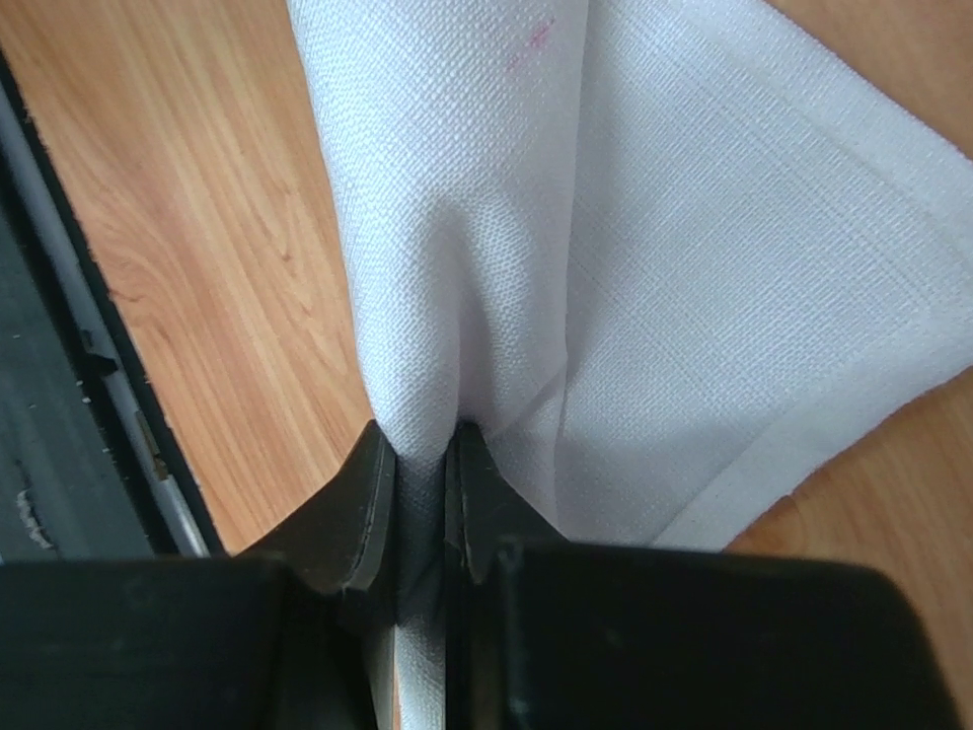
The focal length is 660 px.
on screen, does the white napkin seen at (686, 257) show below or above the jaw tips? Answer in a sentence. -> The white napkin seen at (686, 257) appears above the jaw tips in the 2D image.
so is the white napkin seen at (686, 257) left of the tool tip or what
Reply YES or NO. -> NO
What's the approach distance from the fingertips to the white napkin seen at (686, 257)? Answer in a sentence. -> To be level with the white napkin seen at (686, 257), the gripper must still advance 1.1 cm.
